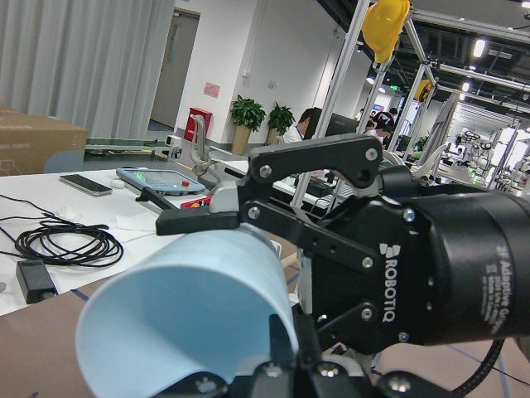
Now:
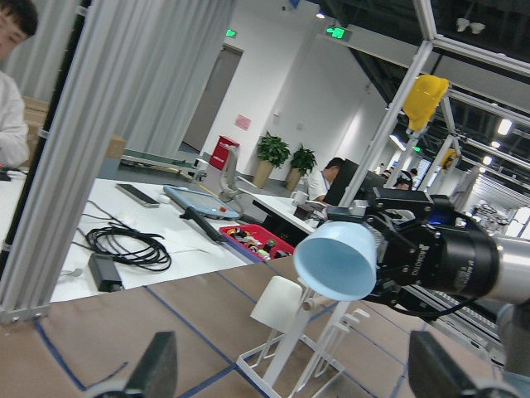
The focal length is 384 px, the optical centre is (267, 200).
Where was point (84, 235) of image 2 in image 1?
[14, 241]
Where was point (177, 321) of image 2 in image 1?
hidden
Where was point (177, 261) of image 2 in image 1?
[130, 250]
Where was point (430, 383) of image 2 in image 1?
on the gripper
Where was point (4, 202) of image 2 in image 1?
out of view
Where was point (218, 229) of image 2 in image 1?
[179, 206]
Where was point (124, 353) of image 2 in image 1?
[37, 380]
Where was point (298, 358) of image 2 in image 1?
hidden
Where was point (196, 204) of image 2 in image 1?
[154, 183]
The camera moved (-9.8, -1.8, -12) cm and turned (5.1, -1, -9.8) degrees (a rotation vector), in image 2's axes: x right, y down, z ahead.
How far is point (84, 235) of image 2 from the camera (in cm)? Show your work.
Match in image 1: (14, 241)
Lens distortion: small
With the camera's turn undone = (14, 241) rotated by (-5.1, 1, 9.8) degrees = (15, 232)
Shift in x = 15 - 84 = -69 px
Pixels from centre = 15 - 267 = -252 px
Depth = (focal length * move right - pixels from centre * move ahead) / shift = (384 * (-9.8) - (-252) * (-12)) / (-69) = (-3763.2 - 3024) / (-69) = -6787.2 / (-69) = 98.4 cm
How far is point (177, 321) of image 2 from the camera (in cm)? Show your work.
Match in image 1: hidden, so can't triangulate
Depth by eye: about 69.7 cm
